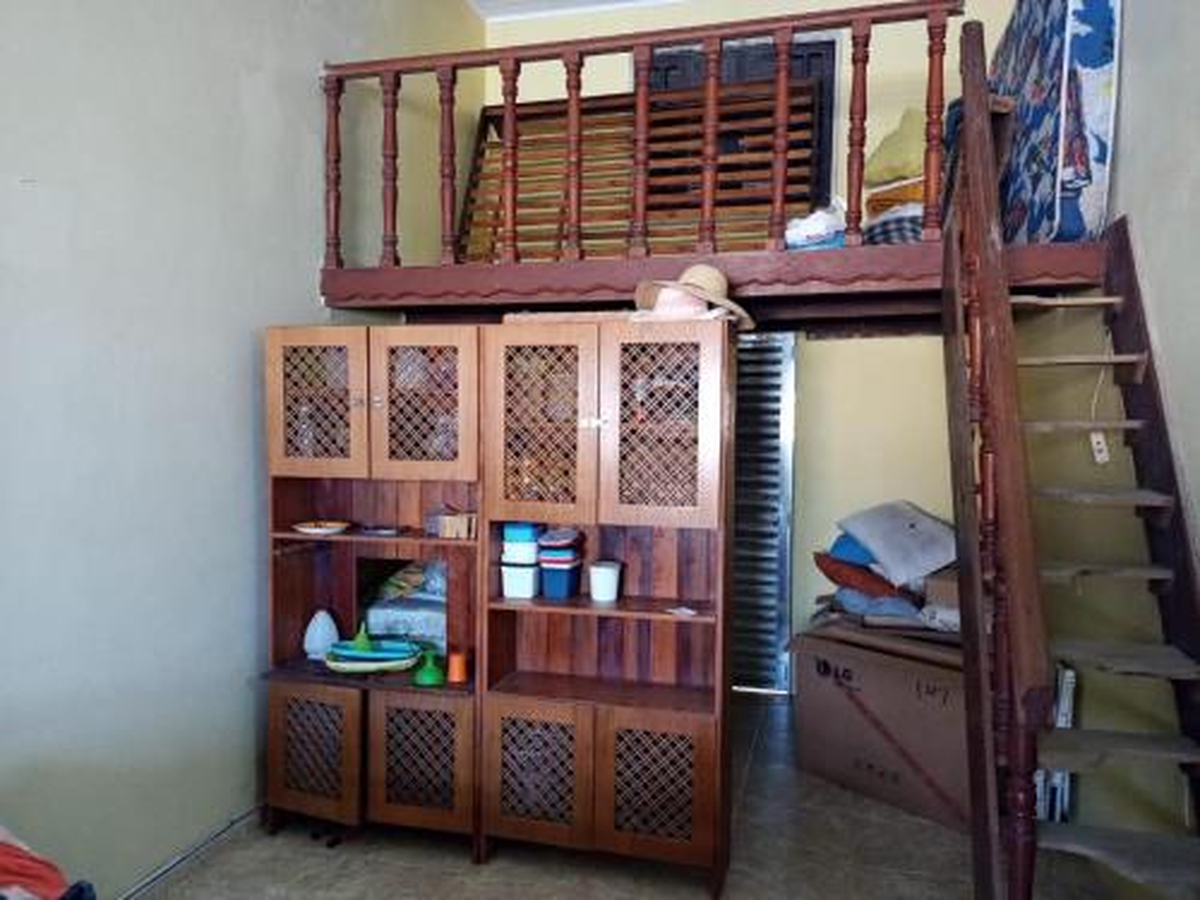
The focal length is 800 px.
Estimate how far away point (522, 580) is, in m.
2.617
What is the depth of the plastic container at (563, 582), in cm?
263.1
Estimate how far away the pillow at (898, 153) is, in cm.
305.9
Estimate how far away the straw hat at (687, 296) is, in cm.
241.0
